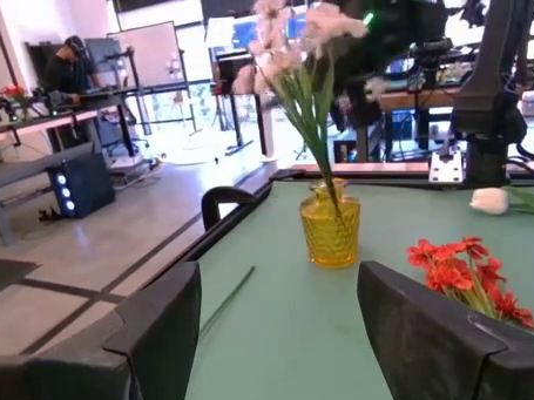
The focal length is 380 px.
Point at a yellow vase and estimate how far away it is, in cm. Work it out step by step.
Pixel: (330, 226)
Edge pixels: (329, 196), (329, 268)
Size in the image = 268 - 196 = 72 px
True size ≈ 8.8 cm
Distance = focal length × true size / size in the image = 380 × 8.8 / 72 = 46.4 cm
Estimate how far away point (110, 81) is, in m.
3.741
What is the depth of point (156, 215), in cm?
314.2
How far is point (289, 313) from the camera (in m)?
0.399
